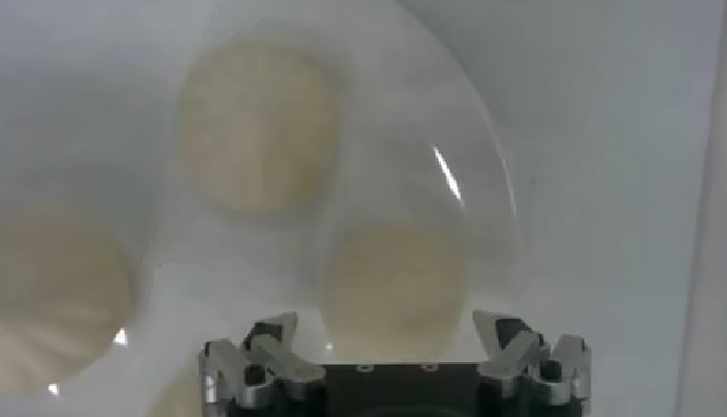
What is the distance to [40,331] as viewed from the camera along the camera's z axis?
209 millimetres

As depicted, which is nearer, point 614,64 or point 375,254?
point 375,254

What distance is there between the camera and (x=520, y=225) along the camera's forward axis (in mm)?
288

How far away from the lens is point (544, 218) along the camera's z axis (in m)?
0.29

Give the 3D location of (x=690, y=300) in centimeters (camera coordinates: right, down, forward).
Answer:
(25.0, 7.0, 33.7)

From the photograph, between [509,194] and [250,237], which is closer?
[250,237]

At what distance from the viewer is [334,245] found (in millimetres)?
250

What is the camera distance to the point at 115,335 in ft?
0.72

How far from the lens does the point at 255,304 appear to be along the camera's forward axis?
0.783 feet

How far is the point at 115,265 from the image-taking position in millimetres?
217

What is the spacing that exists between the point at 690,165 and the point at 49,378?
1.404 feet

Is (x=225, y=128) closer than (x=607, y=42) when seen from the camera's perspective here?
Yes

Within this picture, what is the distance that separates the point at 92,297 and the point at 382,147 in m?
0.17

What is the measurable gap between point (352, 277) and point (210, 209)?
0.09m

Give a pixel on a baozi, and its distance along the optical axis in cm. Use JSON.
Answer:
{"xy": [393, 271], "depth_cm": 26.1}

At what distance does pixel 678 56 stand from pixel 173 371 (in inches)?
15.38

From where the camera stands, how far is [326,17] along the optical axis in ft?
0.78

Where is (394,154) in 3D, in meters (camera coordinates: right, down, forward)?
(0.018, -0.030, 0.256)
